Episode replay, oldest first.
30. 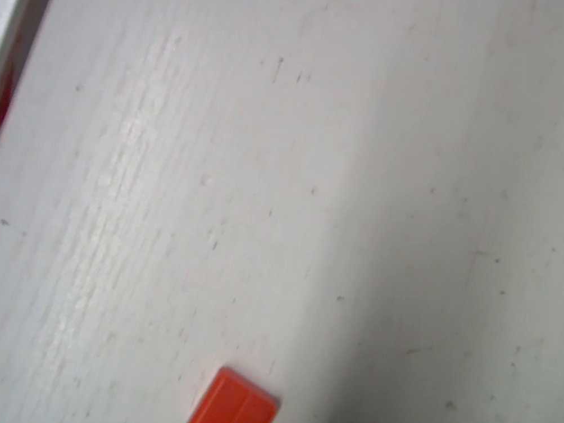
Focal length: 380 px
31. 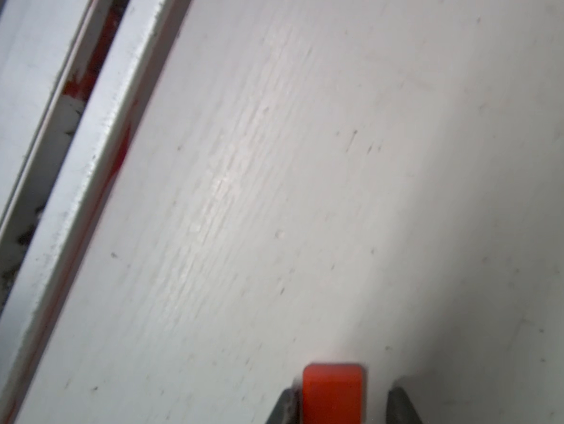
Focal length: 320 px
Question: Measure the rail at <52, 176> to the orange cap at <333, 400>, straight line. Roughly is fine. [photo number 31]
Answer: roughly 102 millimetres

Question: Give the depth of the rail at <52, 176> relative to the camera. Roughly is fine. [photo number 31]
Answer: It's roughly 109 millimetres from the lens.

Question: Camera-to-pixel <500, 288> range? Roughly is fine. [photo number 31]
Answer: It's 87 millimetres away.

